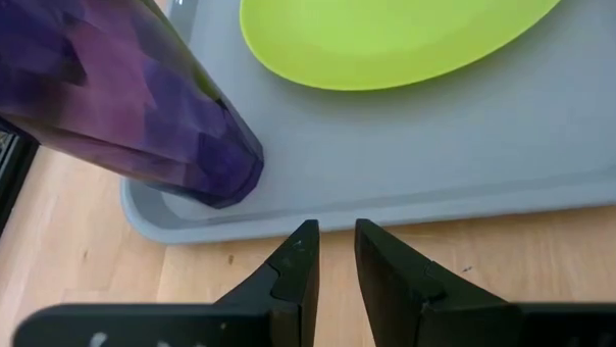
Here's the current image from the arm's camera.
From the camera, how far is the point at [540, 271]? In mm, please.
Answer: 152 mm.
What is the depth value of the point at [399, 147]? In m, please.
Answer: 0.203 m.
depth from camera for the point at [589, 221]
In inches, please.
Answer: 6.0 in.
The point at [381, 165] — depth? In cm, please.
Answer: 20.2 cm.
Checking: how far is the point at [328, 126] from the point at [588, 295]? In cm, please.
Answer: 16.3 cm.
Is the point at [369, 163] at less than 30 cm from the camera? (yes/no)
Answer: Yes.
